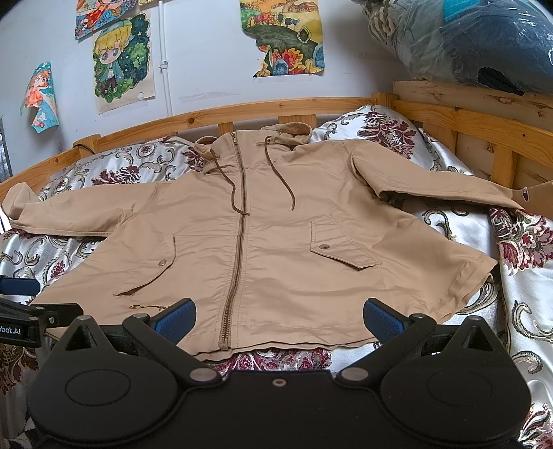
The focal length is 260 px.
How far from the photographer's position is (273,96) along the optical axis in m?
0.753

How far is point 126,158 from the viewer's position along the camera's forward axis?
62.2 cm

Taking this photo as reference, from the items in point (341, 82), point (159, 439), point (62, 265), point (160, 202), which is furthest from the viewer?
point (341, 82)

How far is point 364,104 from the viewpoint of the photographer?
715mm

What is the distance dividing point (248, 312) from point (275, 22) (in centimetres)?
85.7

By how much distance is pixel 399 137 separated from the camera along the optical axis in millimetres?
544

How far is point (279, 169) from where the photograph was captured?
56.6 cm

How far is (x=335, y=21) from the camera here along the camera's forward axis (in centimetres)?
61.9

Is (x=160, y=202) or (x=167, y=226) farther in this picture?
(x=160, y=202)

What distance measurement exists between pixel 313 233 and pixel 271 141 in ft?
1.009

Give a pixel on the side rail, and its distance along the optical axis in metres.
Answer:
[484, 128], 0.349 metres

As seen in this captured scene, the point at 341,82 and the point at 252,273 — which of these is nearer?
the point at 252,273

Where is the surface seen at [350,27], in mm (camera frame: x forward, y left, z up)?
(627, -235, 705)

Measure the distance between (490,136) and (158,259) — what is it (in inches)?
24.82

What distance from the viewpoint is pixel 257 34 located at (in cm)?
64.3

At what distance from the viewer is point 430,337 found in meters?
0.072

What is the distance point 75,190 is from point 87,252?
22.4 centimetres

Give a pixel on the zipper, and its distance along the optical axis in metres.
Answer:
(238,242), 0.405 metres

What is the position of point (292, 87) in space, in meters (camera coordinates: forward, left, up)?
(0.743, -0.041, 0.490)
